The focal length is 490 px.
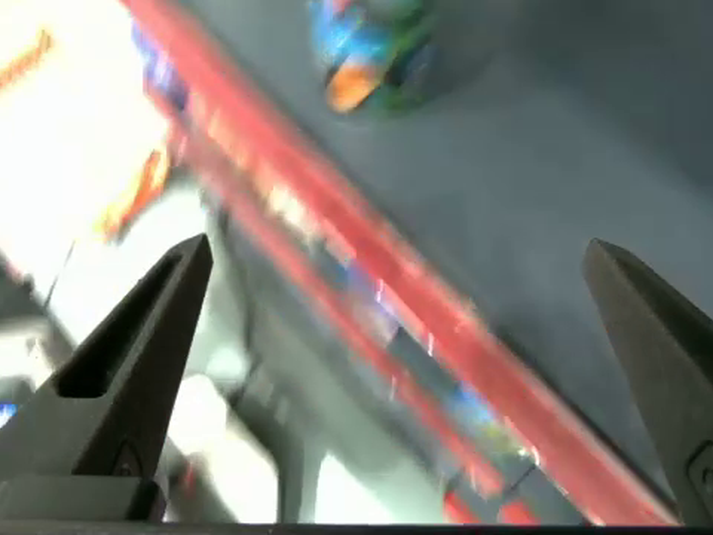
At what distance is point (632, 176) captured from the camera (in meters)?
0.294

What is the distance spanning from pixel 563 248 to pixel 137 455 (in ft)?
0.845

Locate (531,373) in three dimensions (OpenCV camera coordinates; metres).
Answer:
(0.097, 0.059, 0.269)

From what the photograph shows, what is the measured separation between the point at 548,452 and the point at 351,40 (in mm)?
241

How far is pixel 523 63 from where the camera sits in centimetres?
32.1

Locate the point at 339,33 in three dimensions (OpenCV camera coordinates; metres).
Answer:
(-0.009, -0.121, 0.252)

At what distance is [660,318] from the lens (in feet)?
0.297

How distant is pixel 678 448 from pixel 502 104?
26.8 cm

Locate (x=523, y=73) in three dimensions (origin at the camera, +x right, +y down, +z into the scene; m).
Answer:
(0.110, -0.128, 0.318)

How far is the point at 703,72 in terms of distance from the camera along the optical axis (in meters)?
0.316

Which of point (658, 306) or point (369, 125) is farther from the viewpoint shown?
point (369, 125)

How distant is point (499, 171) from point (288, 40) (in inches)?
6.55

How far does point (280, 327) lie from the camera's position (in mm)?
1147

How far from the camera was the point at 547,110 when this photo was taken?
0.309 metres

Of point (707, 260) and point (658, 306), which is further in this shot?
point (707, 260)

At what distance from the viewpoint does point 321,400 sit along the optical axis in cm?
109.6

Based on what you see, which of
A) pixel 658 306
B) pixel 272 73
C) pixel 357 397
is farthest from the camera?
pixel 357 397

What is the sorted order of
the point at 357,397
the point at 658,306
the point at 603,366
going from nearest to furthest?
the point at 658,306 < the point at 603,366 < the point at 357,397

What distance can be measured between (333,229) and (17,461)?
254 millimetres

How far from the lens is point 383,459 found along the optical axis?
102.7 cm

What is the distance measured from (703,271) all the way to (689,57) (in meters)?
0.151

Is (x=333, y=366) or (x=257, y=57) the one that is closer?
(x=257, y=57)

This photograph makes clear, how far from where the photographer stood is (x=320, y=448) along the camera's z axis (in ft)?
3.461
